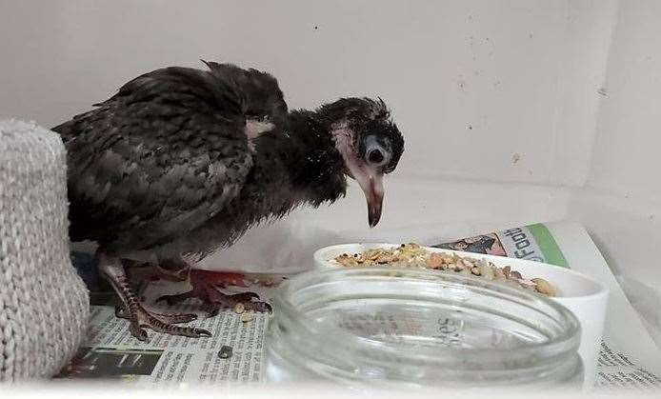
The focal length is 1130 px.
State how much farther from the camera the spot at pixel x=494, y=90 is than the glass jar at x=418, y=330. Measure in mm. 170 millimetres
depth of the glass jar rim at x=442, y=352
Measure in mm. 268 millimetres
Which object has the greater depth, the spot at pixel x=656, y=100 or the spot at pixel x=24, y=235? the spot at pixel x=656, y=100
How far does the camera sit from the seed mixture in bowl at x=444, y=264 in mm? 382 millimetres
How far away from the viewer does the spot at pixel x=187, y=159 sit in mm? 365 millimetres
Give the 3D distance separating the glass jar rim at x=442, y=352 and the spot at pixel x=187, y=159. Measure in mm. 131 millimetres
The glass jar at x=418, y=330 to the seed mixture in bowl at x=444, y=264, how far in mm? 67 millimetres
